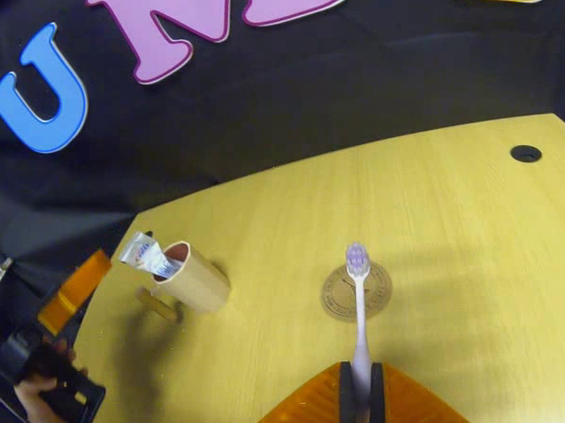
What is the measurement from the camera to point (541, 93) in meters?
0.373

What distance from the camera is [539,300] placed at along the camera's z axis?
0.733 ft

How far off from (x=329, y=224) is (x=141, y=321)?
41.7 cm

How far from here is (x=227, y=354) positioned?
1.188 ft

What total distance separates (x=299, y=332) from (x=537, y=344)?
0.274 m

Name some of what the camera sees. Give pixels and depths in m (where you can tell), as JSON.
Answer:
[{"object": "toothbrush", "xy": [359, 304]}, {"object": "bench", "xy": [499, 285], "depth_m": 0.263}, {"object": "cup", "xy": [196, 281], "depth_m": 0.391}, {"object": "toothpaste", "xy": [151, 256]}]

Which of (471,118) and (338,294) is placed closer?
(338,294)

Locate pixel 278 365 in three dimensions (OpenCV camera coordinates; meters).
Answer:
(-0.013, 0.204, 0.318)

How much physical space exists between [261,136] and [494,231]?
45.2 centimetres

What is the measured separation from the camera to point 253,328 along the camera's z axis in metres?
0.377

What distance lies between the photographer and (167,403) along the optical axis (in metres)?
0.342

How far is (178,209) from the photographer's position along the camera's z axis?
0.762 m

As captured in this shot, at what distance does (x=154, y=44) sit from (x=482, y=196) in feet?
1.921

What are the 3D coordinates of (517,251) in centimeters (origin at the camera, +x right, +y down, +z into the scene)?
(27.5, 5.0, 28.0)

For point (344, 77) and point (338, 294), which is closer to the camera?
point (338, 294)

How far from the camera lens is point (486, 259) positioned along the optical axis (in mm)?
296

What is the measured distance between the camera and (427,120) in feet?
1.642

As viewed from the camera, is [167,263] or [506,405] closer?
[506,405]
